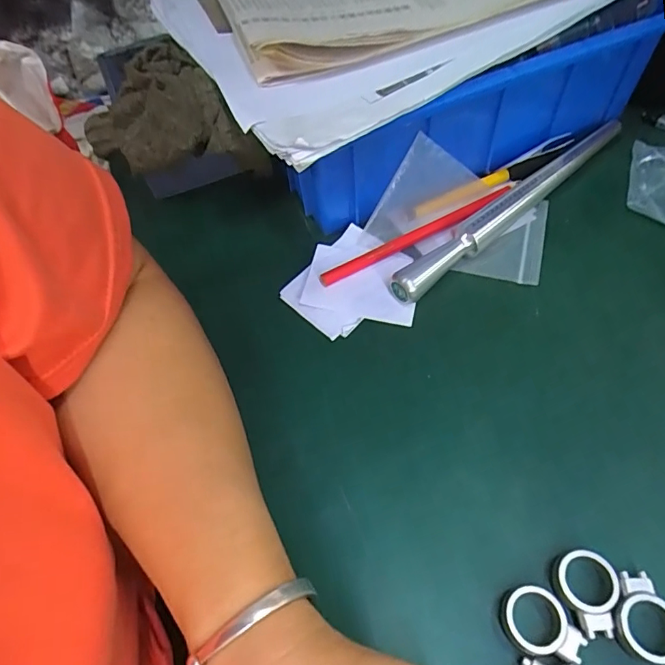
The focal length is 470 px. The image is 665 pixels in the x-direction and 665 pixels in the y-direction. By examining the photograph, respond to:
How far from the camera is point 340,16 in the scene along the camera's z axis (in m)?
0.297

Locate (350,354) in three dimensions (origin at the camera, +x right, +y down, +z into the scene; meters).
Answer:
(0.011, 0.014, 0.297)

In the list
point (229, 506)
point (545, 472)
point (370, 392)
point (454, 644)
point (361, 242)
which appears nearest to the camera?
point (229, 506)

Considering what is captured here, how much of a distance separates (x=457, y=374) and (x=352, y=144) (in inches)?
5.78

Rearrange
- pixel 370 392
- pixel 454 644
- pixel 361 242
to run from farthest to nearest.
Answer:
pixel 361 242 > pixel 370 392 > pixel 454 644

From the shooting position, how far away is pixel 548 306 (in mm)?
299

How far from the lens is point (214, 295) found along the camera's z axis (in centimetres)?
35.8

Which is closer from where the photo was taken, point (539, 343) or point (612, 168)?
point (539, 343)

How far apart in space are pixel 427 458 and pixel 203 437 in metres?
0.120

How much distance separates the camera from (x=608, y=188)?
0.348 m

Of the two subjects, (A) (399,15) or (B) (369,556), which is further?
(A) (399,15)

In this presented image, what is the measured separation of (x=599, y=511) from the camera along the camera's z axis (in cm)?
23.5

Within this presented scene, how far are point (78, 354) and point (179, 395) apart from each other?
0.145 feet

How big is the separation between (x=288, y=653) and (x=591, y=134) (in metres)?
0.387

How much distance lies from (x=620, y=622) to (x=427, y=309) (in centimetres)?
18.3

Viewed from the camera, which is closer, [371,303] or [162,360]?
[162,360]

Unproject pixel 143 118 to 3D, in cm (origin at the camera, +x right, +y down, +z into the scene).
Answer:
(-12.0, -13.5, 29.9)

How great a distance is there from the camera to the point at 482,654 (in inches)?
8.13

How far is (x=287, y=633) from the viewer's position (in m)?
0.158

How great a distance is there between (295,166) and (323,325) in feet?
0.319

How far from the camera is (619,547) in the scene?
0.227 meters

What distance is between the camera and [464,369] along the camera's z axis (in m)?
0.281

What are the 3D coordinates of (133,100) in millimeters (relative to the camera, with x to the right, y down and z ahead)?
(-132, -154, 313)
